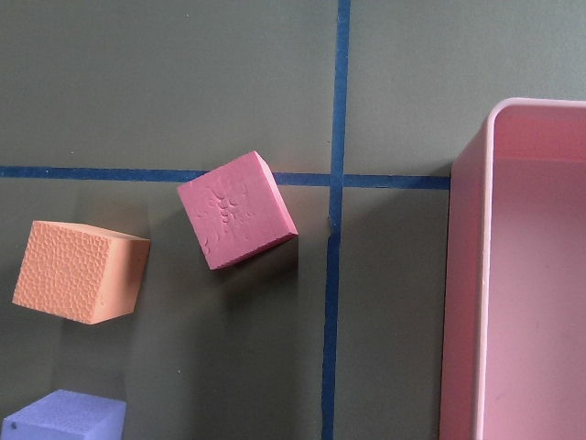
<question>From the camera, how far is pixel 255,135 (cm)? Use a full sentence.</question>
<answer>Pixel 255,135 is at a depth of 34.5 cm.</answer>
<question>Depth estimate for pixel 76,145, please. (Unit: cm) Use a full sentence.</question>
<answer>Relative to the camera, pixel 76,145 sits at a depth of 35.9 cm.</answer>
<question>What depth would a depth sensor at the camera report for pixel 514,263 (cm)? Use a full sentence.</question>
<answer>The z-distance from the camera to pixel 514,263 is 31.6 cm.</answer>
